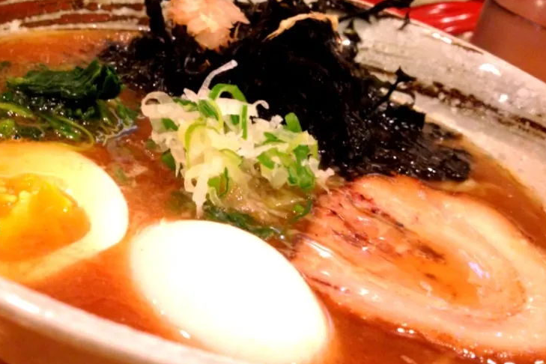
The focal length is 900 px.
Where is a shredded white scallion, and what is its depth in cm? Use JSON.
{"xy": [230, 144], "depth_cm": 23.8}
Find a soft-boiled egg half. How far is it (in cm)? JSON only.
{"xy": [22, 207], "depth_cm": 21.1}
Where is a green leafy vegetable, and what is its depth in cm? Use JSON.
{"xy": [22, 98], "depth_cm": 25.3}
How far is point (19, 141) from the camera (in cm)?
23.9
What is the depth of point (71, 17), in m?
0.296
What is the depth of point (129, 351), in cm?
14.8
